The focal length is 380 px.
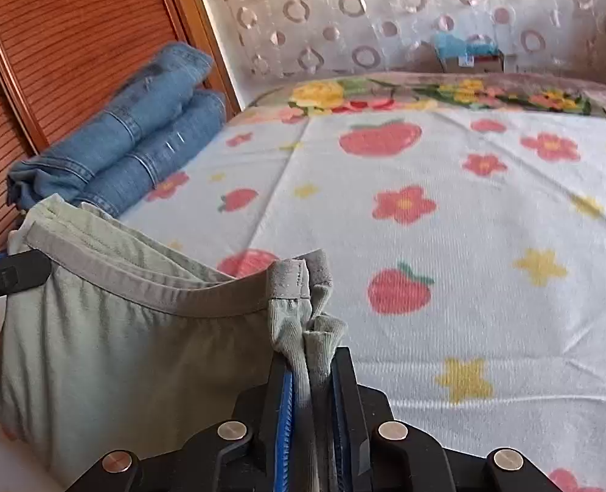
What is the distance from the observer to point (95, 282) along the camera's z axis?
16.9cm

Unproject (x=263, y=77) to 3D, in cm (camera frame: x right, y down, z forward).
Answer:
(-24.8, -106.4, 226.3)

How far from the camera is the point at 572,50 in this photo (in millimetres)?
1452

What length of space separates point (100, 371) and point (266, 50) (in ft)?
7.642

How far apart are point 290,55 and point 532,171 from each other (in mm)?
2110

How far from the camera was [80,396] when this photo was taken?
0.497 ft

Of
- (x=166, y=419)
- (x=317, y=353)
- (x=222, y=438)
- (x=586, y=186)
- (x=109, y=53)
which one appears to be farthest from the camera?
(x=109, y=53)

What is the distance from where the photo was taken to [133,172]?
1.148ft

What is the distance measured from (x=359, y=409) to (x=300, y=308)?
0.152 ft

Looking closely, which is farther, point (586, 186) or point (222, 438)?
point (586, 186)

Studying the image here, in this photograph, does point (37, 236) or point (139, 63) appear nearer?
point (37, 236)

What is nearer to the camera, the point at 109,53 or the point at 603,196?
the point at 603,196

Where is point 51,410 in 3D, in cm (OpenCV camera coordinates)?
(-12.2, 7.7, 14.5)

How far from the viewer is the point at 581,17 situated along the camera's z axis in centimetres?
132.1

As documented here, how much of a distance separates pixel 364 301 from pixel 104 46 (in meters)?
1.107

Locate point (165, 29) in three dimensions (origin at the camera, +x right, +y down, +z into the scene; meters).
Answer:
(-0.472, -0.754, 1.123)

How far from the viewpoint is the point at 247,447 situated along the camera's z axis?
7.5 cm

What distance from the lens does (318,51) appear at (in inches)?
79.96

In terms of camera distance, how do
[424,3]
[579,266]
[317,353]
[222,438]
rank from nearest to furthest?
[222,438] → [317,353] → [579,266] → [424,3]

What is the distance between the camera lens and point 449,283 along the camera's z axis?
0.228 m

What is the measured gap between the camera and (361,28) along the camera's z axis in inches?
73.08

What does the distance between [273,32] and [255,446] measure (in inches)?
92.56

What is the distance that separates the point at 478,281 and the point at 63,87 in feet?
3.407
